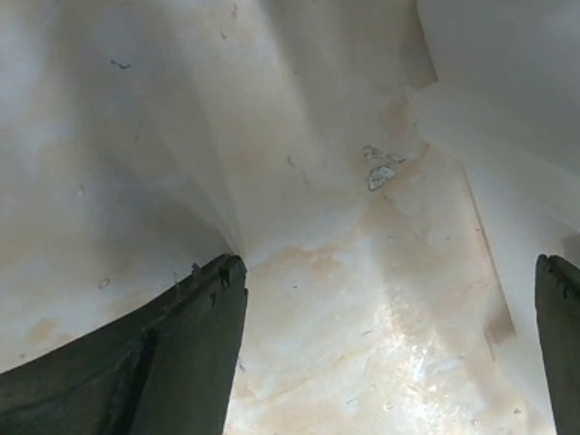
Q1. Taking depth into account, what's the distance between the point at column 233, row 402 and the point at column 284, row 396?
A1. 1.4 centimetres

Q2. The point at column 394, row 176 vs the point at column 111, row 65, which is nearer the lens?
A2. the point at column 111, row 65

Q3. How much distance separates the camera from the point at column 474, row 143?
A3. 13.5 centimetres

Q4. How far from the point at column 474, row 143 is the point at column 376, row 159?
A4. 3.0 centimetres

